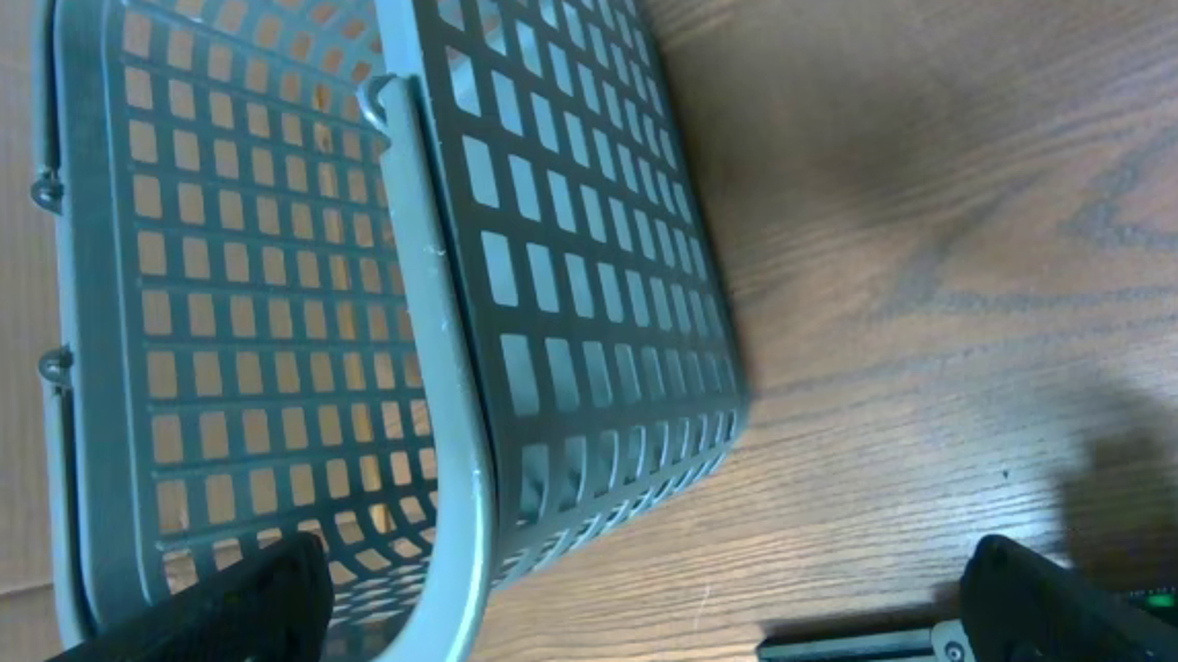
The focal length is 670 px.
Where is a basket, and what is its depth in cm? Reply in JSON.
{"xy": [362, 184], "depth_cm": 44.9}
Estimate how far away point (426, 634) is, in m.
0.165
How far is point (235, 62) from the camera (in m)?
0.382
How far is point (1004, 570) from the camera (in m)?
0.083
